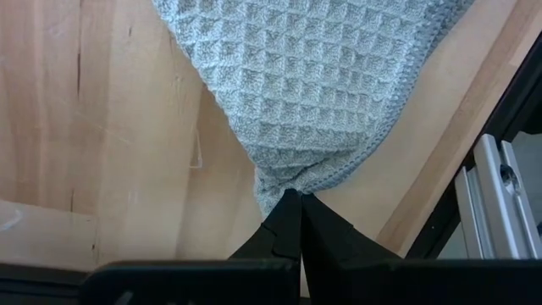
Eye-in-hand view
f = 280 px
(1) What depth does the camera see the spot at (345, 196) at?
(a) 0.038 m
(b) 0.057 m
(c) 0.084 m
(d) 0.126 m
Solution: d
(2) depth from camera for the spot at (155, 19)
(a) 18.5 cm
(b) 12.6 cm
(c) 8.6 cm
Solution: c
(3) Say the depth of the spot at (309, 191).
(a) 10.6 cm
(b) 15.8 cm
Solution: a
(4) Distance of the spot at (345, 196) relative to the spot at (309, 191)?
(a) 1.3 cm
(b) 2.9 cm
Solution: b
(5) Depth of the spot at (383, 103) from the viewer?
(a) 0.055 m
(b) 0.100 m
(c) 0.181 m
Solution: b
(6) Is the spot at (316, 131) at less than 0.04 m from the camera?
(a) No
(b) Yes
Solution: a
